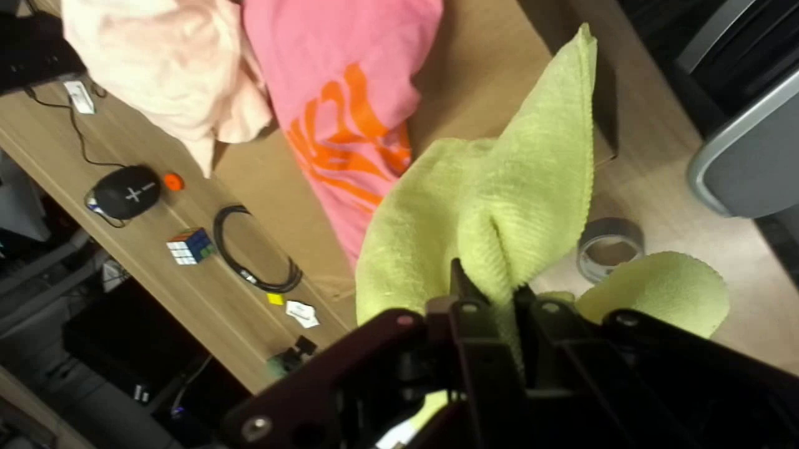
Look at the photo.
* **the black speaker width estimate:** 0.10 meters
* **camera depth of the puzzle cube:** 0.97 meters
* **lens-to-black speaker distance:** 0.90 meters
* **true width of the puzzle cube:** 0.09 meters
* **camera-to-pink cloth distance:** 0.35 meters
